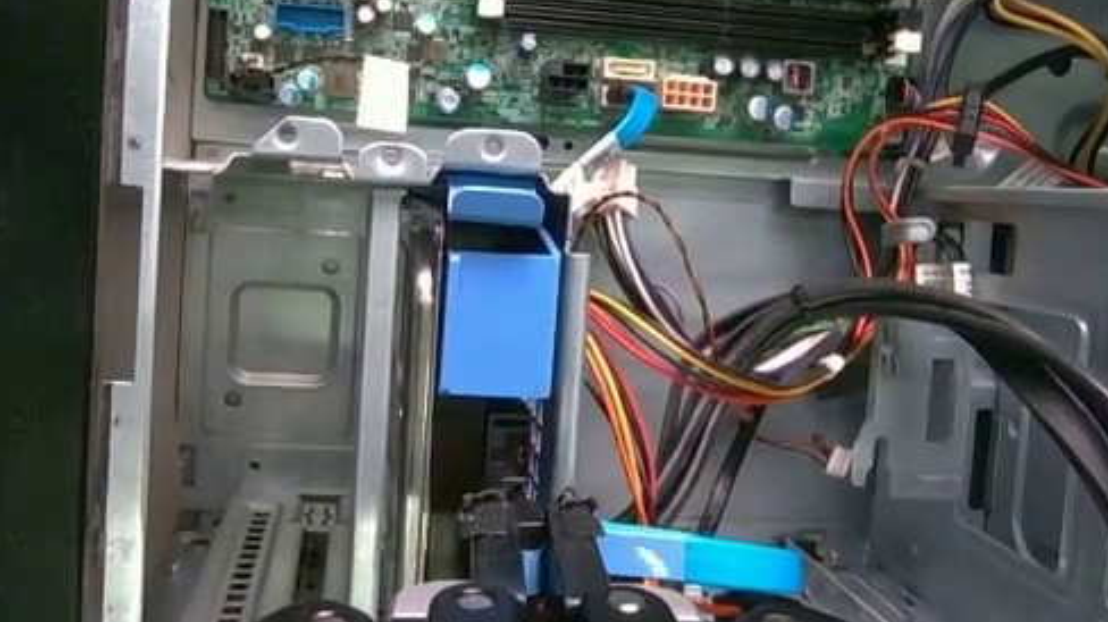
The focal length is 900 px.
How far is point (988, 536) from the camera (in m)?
0.269
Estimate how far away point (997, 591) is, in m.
0.263
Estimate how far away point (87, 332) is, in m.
0.139
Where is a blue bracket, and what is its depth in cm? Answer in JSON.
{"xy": [500, 248], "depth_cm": 16.4}
